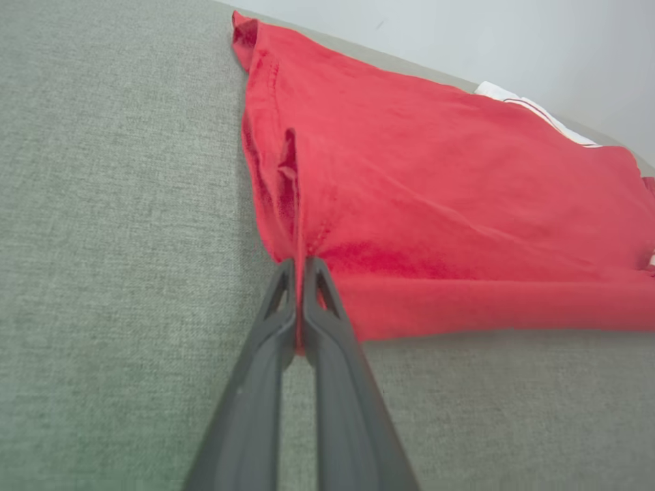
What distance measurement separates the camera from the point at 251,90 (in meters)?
0.194

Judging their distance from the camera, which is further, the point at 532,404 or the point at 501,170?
the point at 501,170

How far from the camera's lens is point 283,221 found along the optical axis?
0.140 m

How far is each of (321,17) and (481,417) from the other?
1.870 feet

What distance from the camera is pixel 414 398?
0.427 ft

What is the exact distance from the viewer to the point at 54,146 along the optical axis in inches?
5.09

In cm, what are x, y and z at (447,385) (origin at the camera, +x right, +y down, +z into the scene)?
(5.1, 6.0, 14.1)

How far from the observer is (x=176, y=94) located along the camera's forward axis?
177 millimetres

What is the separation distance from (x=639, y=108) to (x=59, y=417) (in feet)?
3.541

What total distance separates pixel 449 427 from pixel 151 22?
0.306m

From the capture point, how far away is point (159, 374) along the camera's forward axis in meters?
0.101

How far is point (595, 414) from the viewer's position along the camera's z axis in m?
0.169

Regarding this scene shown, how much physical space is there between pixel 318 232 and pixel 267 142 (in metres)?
0.059

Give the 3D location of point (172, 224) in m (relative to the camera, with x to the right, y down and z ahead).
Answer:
(-0.065, -0.009, 0.131)

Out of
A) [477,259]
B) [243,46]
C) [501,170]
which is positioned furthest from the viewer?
[501,170]

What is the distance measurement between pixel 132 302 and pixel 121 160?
0.226ft

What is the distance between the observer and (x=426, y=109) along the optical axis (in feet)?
0.926

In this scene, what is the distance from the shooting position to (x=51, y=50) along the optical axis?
16.4cm

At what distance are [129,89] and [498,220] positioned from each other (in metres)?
0.234

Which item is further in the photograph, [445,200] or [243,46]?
[243,46]

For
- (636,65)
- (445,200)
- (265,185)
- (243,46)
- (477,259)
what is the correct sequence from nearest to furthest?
1. (265,185)
2. (477,259)
3. (445,200)
4. (243,46)
5. (636,65)

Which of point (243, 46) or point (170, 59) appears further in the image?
point (243, 46)

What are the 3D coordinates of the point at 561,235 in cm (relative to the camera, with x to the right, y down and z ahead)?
(16.5, -0.7, 24.3)
